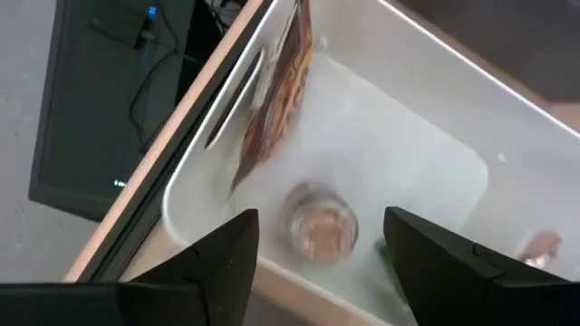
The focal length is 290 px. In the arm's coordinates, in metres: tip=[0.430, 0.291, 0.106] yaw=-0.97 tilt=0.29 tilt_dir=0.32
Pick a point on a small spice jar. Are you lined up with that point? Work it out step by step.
Small spice jar: at (319, 220)
Where the gripper would land: (305, 197)
Gap right in the picture ≈ 0.007 m
Gap up in the picture ≈ -0.012 m
Picture right, in the arm's axes = (cos(yaw), sin(yaw)) = (cos(-0.97), sin(-0.97)) = (0.565, -0.825)
Picture up, in the arm's axes = (-sin(yaw), cos(yaw)) = (0.825, 0.565)
Move = gap right × picture right + gap up × picture up = 0.007 × (0.565, -0.825) + (-0.012) × (0.825, 0.565) = (-0.006, -0.013) m
Target = tip + move = (0.430, 0.291) + (-0.006, -0.013) = (0.424, 0.278) m
Distance to move = √((-0.006)² + (-0.013)²) = 0.014 m
Lined up (within 0.02 m)? 0.014 < 0.02, so yes
